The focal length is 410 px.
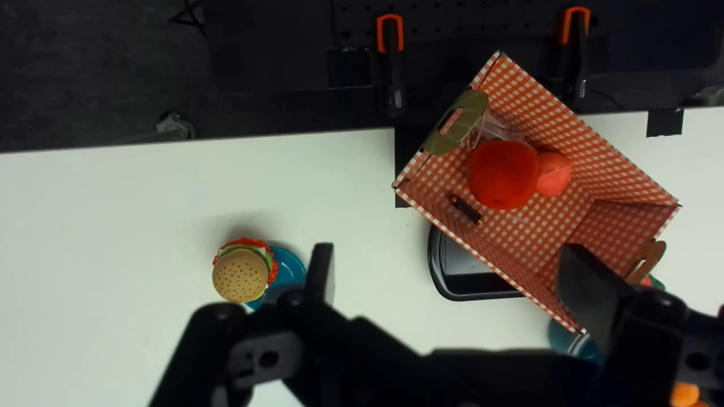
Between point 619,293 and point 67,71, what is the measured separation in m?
1.462

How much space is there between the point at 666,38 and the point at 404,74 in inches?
12.38

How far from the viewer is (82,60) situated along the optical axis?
3.864ft

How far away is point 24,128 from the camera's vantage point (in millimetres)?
1218

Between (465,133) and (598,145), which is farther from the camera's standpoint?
(598,145)

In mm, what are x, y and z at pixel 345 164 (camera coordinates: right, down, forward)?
(-25, -54, 545)

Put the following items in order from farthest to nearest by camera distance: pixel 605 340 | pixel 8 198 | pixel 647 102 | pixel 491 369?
pixel 647 102 → pixel 8 198 → pixel 605 340 → pixel 491 369

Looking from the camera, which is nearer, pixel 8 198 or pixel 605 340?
pixel 605 340

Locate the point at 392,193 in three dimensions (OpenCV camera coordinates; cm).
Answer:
(3.8, -1.7, 56.0)

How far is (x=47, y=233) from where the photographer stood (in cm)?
53.9

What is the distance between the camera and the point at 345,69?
0.474 meters

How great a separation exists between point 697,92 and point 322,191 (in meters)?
1.223

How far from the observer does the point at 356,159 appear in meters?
0.545

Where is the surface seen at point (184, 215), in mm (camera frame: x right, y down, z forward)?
(-237, 13, 546)

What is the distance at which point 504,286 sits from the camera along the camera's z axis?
1.930 ft

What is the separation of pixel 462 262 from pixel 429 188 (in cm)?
13.1

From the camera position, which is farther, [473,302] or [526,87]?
[473,302]

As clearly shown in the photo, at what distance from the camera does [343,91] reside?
4.074 ft

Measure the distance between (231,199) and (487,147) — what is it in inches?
12.91

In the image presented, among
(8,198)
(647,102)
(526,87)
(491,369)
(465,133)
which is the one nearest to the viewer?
(491,369)

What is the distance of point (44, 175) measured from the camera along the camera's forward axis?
51.9 centimetres

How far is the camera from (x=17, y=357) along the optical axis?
57.6 cm

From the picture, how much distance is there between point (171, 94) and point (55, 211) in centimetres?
78.3
